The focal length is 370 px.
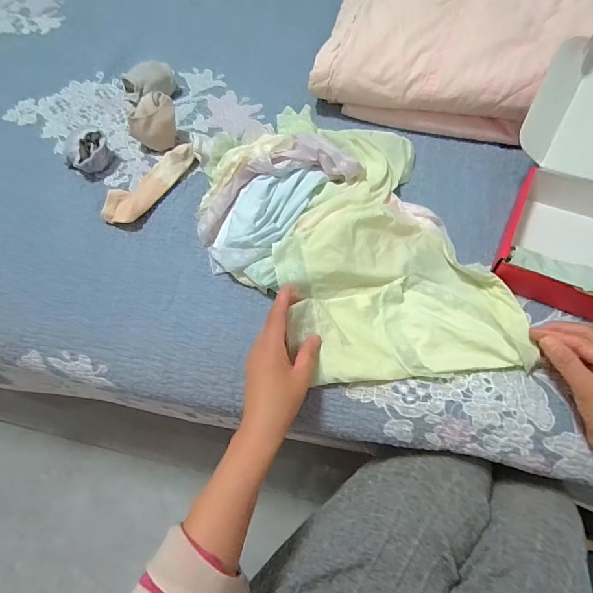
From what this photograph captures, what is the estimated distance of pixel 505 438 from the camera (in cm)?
37.5

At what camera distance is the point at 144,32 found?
659 mm

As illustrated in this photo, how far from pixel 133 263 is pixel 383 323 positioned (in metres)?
0.307

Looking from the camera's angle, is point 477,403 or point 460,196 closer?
point 477,403

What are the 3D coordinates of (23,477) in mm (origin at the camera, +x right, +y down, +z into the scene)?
(-534, 354, 729)

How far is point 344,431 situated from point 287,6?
0.717 m

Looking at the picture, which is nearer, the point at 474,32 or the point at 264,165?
the point at 264,165

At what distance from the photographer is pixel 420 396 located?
15.33 inches

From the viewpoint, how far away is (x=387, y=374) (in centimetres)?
39.3

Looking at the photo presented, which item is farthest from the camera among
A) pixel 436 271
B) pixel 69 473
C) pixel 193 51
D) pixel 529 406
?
pixel 69 473

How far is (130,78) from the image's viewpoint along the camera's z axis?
0.550m

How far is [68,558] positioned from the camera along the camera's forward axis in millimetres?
748

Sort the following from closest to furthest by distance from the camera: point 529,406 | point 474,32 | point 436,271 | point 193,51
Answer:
point 529,406 < point 436,271 < point 474,32 < point 193,51

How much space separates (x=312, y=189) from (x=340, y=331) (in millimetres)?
168

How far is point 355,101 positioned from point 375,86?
0.033 meters

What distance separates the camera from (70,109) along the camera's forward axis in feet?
1.852

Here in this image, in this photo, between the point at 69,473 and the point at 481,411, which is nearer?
the point at 481,411

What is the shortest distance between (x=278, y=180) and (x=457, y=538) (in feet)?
1.429

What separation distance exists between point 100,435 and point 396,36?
35.01 inches

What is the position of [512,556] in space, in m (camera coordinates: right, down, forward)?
(0.222, 0.268, 0.383)

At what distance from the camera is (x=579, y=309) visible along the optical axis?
1.333 ft

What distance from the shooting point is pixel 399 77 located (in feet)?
1.605

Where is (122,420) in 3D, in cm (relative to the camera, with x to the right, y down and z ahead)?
(-37.9, 26.9, 81.1)
